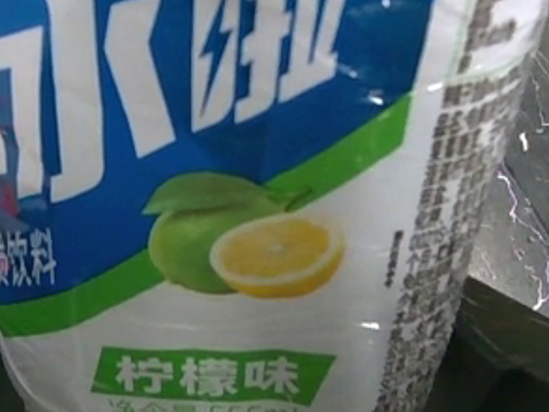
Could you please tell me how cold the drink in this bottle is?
I'm sorry, but I can't tell the drink's temperature from a photo.
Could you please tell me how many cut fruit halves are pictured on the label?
Just one.
What is the distance between the spot at pixel (225, 270) and the blue-green-labelled bottle at (225, 107), measured point to point in centimeters?
1.8
Give me the difference in range between the spot at pixel (304, 362) and the spot at pixel (486, 17), the first being farther. Use centimeters.
2.2
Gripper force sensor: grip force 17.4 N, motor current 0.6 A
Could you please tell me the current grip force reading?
It is 17.4 N.
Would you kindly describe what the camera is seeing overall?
A drink bottle fills most of the view, with a blue, green and white label showing large white Chinese characters and a picture of fruit. A green panel near the bottom carries Chinese text saying it is lemon flavoured. Behind it are dark surfaces, with a shiny, crinkled-looking area on the right.
What is the true 3D distance from the spot at pixel (51, 105) to the spot at pixel (516, 373) in centimeters?
5.2
